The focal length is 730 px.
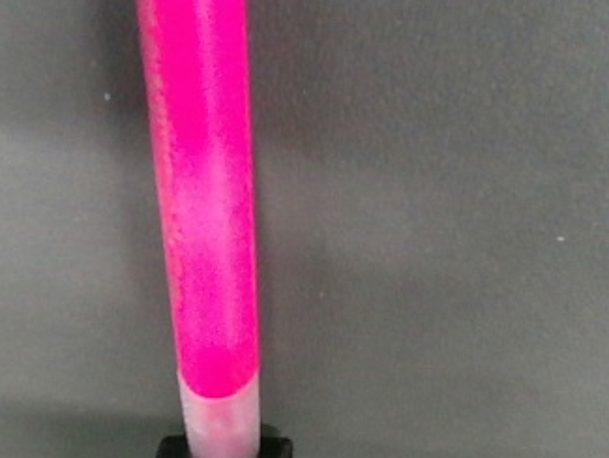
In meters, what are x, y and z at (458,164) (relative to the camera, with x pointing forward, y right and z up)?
(0.127, 0.027, 0.011)

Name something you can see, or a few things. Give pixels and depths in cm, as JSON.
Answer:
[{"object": "pink marker", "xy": [192, 154], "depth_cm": 10.7}]

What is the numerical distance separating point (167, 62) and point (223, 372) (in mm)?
57

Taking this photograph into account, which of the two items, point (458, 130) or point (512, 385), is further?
point (512, 385)

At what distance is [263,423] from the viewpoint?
0.517 feet

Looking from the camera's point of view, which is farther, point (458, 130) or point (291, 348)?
point (291, 348)

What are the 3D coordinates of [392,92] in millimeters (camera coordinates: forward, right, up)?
(120, 14, 22)

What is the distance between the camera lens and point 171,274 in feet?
0.399

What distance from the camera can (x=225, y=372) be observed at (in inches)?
5.08

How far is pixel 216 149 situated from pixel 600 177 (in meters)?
0.069

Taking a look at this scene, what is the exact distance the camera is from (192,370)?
13.0cm

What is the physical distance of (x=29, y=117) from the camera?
0.121m

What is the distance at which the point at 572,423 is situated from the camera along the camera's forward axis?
159mm

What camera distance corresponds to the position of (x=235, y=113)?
10.6 centimetres

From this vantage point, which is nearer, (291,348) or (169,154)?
(169,154)

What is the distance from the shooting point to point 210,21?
0.098 m

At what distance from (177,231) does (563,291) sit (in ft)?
0.249

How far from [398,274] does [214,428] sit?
4.6cm
